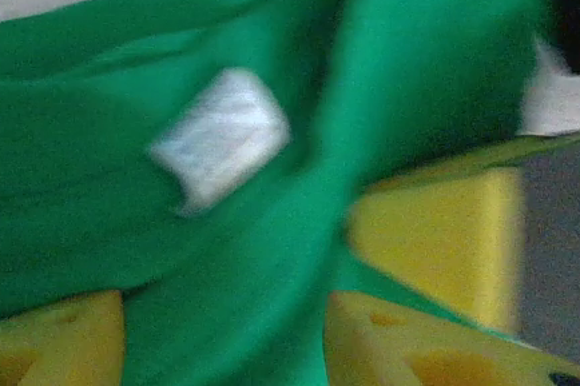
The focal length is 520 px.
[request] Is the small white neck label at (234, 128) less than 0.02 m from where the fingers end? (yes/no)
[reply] No
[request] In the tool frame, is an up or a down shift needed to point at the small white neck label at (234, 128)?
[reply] Up
